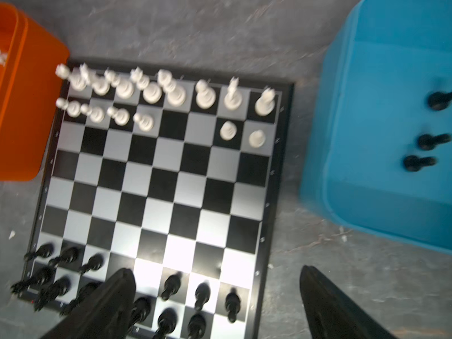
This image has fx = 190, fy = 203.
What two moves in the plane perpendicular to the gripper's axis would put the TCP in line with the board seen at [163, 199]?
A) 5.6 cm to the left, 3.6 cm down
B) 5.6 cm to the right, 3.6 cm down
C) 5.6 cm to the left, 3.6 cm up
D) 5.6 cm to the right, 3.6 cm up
A
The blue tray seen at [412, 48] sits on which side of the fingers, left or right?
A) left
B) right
B
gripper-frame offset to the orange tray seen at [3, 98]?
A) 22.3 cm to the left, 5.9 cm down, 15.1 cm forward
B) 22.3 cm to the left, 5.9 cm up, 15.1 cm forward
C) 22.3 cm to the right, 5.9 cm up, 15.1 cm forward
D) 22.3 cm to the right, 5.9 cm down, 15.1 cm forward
B
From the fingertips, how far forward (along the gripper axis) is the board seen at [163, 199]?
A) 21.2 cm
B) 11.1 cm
B
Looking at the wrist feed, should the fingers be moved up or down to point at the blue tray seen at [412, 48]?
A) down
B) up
B
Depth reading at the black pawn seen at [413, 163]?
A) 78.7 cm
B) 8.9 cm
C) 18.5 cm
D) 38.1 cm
C
